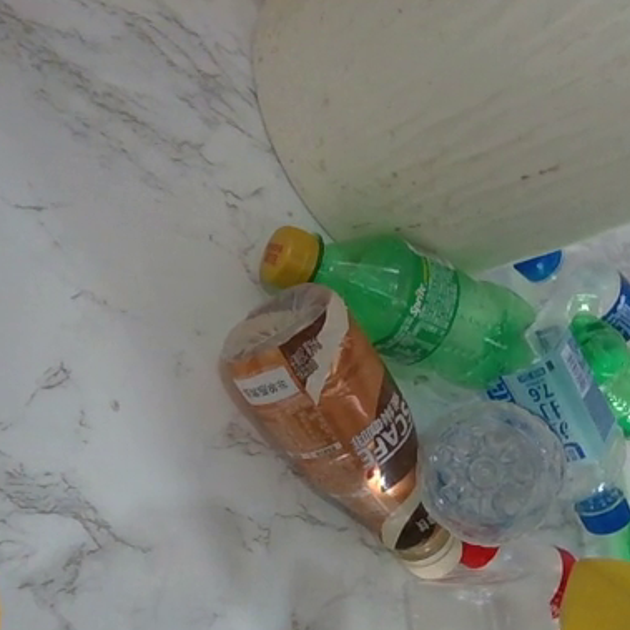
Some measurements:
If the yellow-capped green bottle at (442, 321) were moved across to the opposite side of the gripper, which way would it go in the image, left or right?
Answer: Left
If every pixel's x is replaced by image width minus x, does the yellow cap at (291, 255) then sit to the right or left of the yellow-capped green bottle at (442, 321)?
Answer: Right
